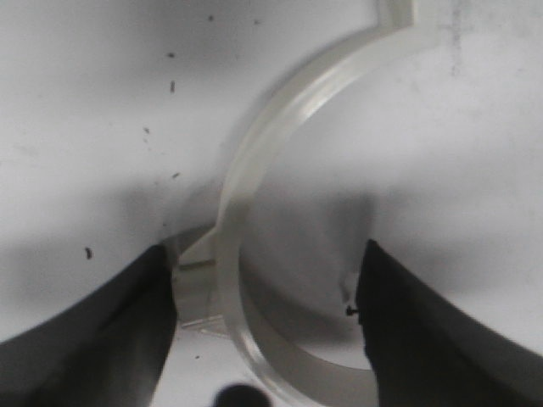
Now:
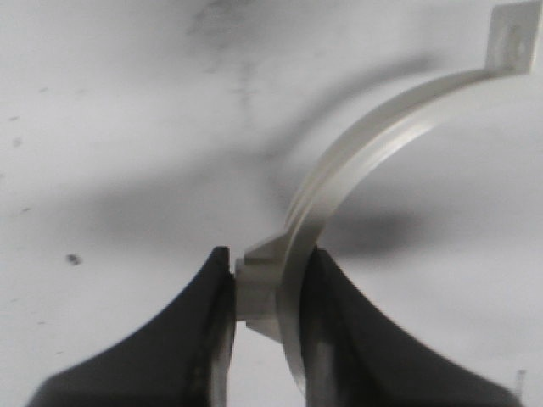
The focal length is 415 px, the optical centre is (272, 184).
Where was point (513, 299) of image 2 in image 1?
out of view
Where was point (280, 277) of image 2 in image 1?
moved
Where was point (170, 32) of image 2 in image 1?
out of view
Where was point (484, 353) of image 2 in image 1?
out of view
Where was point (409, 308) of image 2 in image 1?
out of view
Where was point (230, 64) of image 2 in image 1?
out of view
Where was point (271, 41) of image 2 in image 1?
out of view
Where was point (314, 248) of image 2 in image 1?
on the gripper
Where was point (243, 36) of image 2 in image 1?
out of view
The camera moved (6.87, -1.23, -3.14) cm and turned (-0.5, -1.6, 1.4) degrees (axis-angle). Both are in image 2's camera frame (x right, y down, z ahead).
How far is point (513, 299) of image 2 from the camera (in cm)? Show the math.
In image 1: out of view, so can't triangulate
Estimated depth ≈ 18.0 cm
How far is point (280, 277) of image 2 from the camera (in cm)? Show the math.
In image 1: it moved, so can't triangulate
Estimated depth ≈ 12.0 cm
